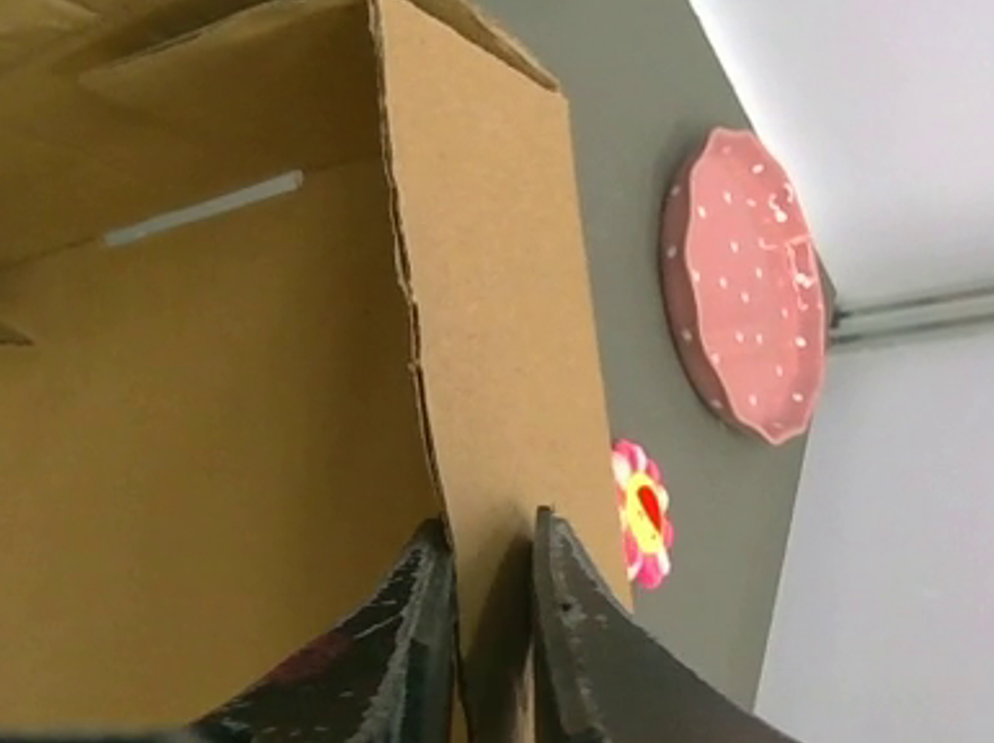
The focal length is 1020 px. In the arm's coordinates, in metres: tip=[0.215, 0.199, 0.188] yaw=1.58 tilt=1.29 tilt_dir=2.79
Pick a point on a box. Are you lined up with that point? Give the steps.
Box: at (50, 457)
Where the gripper would land, going straight down: (65, 569)
Error right in the image ≈ -0.004 m
Error up in the image ≈ 0.025 m
Image right, in the arm's axes = (cos(yaw), sin(yaw)) = (cos(1.58), sin(1.58)) = (-0.009, 1.000)
Image up, in the arm's axes = (-sin(yaw), cos(yaw)) = (-1.000, -0.009)
Move = error right * image right + error up * image up = -0.004 * (-0.009, 1.000) + 0.025 * (-1.000, -0.009) = (-0.025, -0.004) m
Target = tip + move = (0.215, 0.199) + (-0.025, -0.004) = (0.190, 0.195) m
Length of the move = sqrt((-0.025)^2 + (-0.004)^2) = 0.025 m
Lined up (within 0.02 m)? 0.025 >= 0.02, so no
